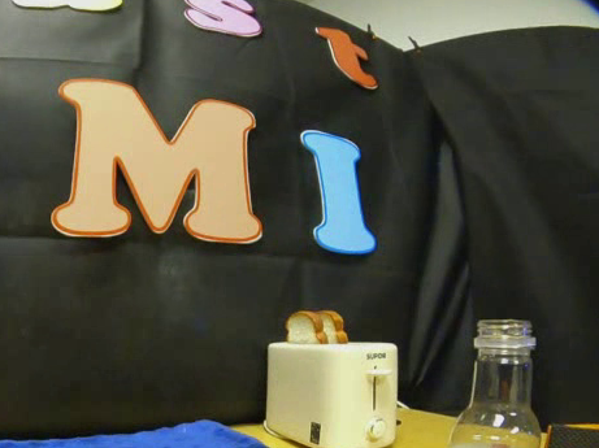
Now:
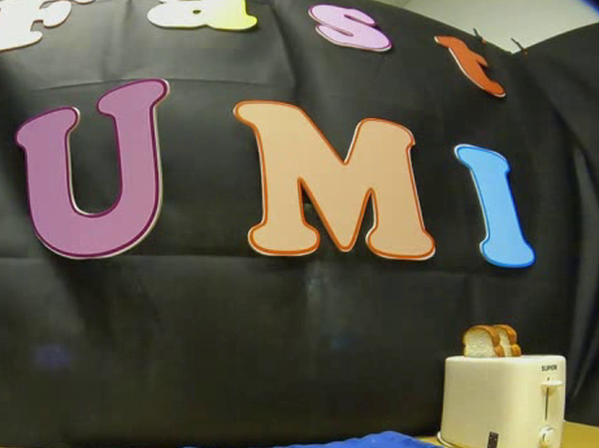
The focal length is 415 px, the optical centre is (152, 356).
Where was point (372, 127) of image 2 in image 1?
[209, 109]
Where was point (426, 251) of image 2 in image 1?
[252, 234]
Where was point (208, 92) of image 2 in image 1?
[41, 71]
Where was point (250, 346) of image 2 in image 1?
[52, 331]
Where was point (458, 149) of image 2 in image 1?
[304, 135]
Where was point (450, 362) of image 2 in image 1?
[272, 349]
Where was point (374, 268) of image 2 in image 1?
[193, 251]
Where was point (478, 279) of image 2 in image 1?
[310, 265]
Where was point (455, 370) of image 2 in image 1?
[276, 357]
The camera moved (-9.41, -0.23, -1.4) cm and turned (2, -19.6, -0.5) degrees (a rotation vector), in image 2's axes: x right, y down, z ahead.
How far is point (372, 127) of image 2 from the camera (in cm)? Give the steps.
Match in image 1: (209, 109)
Lens distortion: too large to triangulate
Depth ≈ 59.7 cm
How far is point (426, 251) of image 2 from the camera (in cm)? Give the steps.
Match in image 1: (252, 234)
Lens distortion: too large to triangulate
Depth ≈ 60.4 cm
